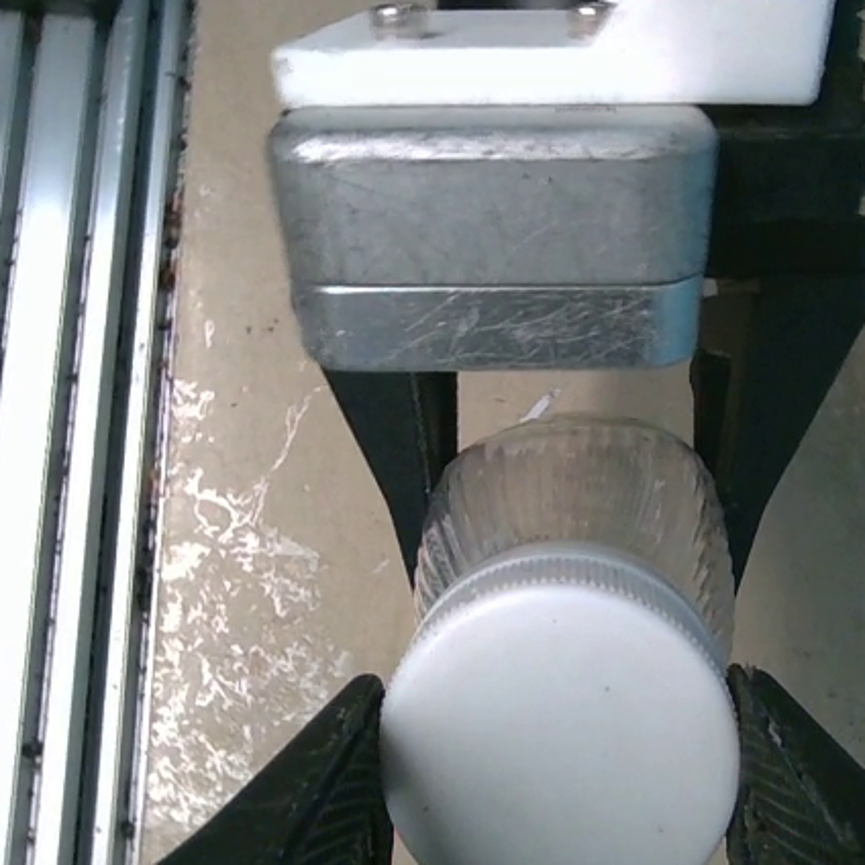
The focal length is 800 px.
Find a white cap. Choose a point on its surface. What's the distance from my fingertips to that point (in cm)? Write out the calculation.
Where the fingertips would meet: at (561, 712), depth ~ 9.6 cm
White cap: at (560, 739), depth ~ 8.3 cm
Ahead = object depth - fingertip depth = 8.3 - 9.6 = -1.3 cm
Right of the fingertips ~ 0.0 cm
Down from the fingertips ~ -0.1 cm
Straight-line distance = sqrt(ahead**2 + right**2 + down**2) = sqrt((-1.3)**2 + 0.0**2 + (-0.1)**2) = 1.3 cm
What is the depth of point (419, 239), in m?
0.07
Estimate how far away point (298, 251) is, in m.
0.07
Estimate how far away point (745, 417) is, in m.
0.14
